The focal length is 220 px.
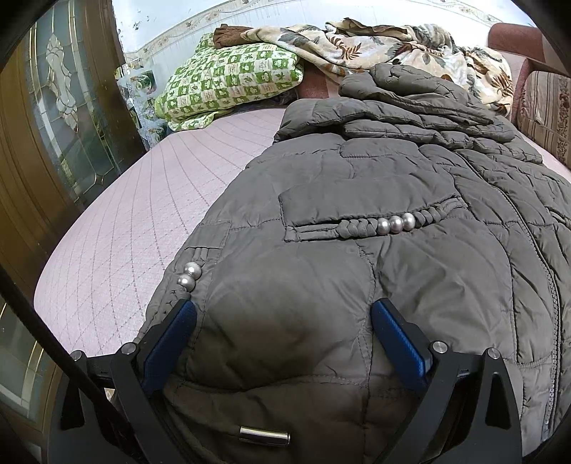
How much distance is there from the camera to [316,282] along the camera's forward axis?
10.6cm

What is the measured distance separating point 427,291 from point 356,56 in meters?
0.726

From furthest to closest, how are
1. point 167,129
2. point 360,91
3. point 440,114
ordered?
point 167,129
point 360,91
point 440,114

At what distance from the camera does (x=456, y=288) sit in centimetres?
8.1

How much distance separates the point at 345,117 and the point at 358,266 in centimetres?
21.7

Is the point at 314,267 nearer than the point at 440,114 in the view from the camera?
Yes

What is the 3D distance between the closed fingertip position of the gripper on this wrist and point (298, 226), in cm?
4.3

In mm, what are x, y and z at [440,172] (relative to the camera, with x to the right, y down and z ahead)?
(139, -58, 153)

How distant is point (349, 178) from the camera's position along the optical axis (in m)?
0.164

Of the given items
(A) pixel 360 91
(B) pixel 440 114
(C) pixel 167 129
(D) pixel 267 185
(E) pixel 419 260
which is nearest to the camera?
(E) pixel 419 260

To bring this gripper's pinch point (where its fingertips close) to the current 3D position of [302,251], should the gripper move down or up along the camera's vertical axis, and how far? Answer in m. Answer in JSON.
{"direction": "up", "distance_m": 0.027}

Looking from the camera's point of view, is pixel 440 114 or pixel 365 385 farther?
pixel 440 114

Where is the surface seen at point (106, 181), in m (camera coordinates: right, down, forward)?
(-0.818, -0.263, 0.742)

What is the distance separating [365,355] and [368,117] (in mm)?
270

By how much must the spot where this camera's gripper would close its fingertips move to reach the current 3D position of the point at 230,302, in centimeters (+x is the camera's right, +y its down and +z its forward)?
(-2.7, -0.3, -2.6)

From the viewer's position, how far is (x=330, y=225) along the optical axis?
130 millimetres

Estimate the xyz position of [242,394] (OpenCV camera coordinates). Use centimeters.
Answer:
(-1.9, 7.0, 7.9)

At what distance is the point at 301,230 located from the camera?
0.434 feet

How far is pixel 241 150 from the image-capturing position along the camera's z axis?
364 millimetres

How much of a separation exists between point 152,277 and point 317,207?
5.80 inches

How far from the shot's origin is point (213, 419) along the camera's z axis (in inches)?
2.69

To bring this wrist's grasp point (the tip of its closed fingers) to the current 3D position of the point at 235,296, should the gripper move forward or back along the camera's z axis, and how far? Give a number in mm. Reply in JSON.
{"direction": "back", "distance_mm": 25}

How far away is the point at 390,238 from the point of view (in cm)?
11.9

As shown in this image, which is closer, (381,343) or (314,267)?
(381,343)

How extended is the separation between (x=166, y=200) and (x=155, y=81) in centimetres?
92.4

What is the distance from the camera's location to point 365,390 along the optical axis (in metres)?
0.070

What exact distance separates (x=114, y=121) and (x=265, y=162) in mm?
1071
